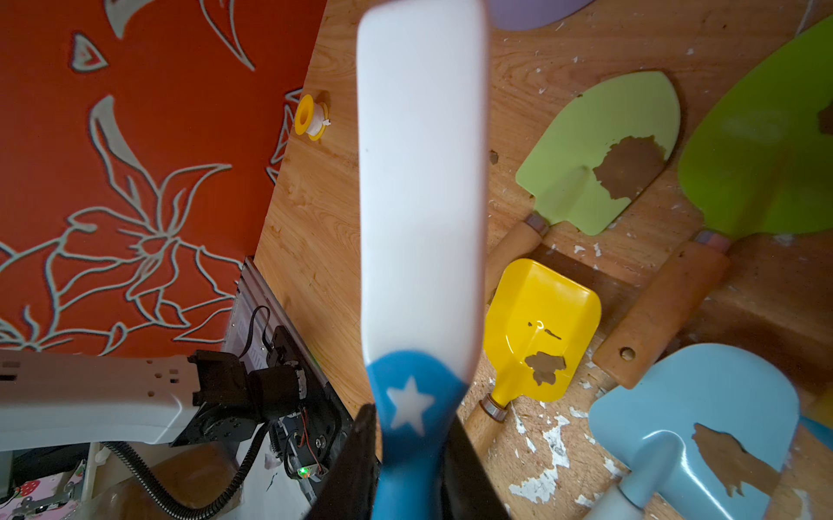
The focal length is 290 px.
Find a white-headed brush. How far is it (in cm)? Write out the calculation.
Position in the image: (421, 180)
Edge pixels: (361, 260), (483, 260)
Span in pixels = 483 − 361 = 122 px
Real span ≈ 2.7 cm
Depth = focal length × real span / span in pixels = 290 × 2.7 / 122 = 6.4 cm
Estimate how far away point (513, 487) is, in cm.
22.0
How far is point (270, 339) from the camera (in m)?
0.501
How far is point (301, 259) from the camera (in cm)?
46.3
